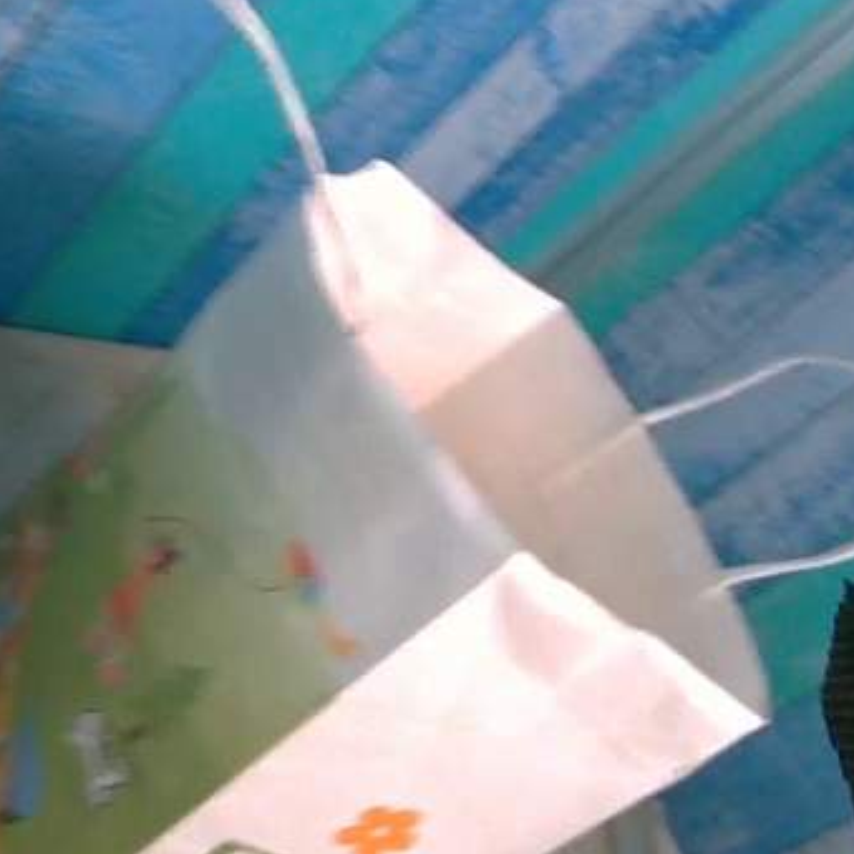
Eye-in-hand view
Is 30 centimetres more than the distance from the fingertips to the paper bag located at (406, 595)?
yes
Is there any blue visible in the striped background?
Yes, there is blue visible in the striped background.
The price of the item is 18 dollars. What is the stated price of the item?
The stated price of the item is 18 dollars.
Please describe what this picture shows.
The picture shows an open, decorated bag with white cord handles against a surface with diagonal stripes.
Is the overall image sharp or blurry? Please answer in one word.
Blurry
